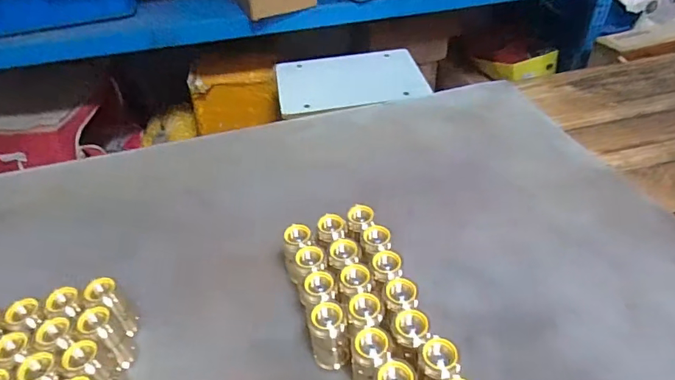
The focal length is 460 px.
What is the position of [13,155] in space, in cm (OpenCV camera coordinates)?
(-86.9, -9.2, 124.1)

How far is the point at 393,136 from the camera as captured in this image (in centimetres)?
66.3

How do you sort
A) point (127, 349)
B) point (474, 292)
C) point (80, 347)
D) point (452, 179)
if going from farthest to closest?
point (452, 179) → point (474, 292) → point (127, 349) → point (80, 347)

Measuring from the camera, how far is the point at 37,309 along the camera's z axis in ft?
1.33

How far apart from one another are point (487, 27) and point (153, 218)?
55.70 inches

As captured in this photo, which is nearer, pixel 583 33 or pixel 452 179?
pixel 452 179

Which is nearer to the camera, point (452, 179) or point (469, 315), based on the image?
point (469, 315)

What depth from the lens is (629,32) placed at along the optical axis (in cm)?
128.6

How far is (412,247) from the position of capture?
0.52 m

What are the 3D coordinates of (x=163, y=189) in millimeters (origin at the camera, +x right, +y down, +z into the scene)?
(-222, 0, 590)

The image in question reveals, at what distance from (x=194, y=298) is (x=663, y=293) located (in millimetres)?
460

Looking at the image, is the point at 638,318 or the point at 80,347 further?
the point at 638,318

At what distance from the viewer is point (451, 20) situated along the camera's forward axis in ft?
5.41

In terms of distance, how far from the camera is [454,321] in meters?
0.43

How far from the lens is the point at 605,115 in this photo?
0.70 m

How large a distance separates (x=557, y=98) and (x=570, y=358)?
0.46 meters

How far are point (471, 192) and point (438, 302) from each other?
16.2 centimetres

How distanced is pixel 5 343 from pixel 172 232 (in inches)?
7.87

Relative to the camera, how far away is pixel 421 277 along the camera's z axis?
1.584 ft

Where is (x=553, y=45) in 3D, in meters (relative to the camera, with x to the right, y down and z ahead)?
(0.711, -0.475, 1.523)

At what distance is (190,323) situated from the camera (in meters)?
0.46

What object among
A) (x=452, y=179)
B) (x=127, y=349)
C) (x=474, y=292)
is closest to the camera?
(x=127, y=349)

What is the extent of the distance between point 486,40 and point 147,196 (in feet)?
4.58
